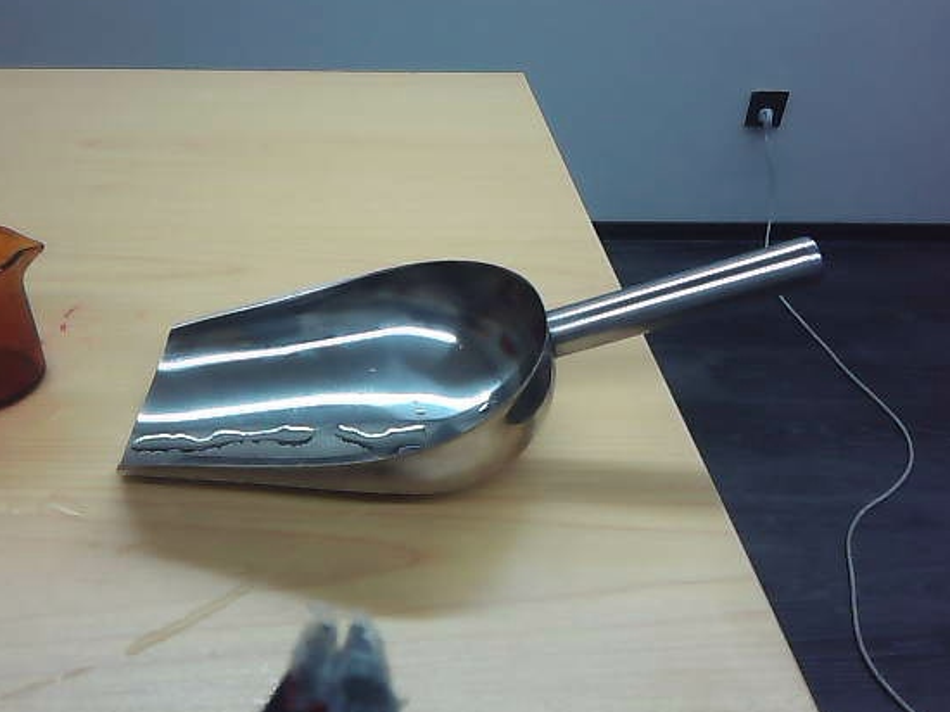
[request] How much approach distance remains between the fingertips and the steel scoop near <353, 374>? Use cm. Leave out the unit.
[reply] 20.6
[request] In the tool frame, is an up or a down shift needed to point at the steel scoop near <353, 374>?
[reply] down
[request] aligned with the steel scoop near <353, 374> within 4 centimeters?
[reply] No
